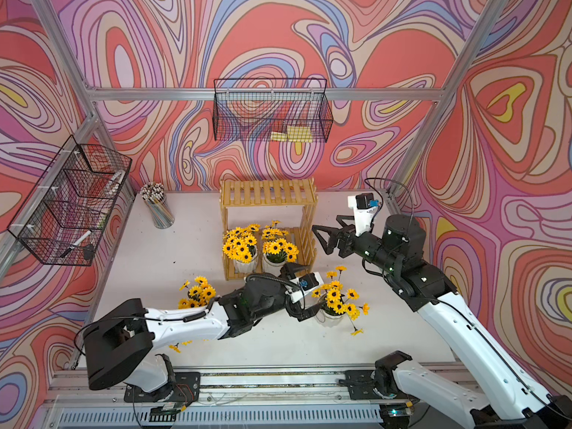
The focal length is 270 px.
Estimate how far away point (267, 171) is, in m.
1.20
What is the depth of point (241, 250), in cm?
81.4
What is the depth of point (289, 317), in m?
0.87
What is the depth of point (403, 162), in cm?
115.8
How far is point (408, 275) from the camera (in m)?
0.52
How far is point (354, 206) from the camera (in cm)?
60.1
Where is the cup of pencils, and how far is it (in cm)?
(157, 194), 96.4 cm
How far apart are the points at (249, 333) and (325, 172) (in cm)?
74.4
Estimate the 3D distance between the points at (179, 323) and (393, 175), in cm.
112.4
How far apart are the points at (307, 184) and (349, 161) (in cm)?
41.1
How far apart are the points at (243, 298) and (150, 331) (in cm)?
21.9
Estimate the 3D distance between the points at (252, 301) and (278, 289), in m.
0.06
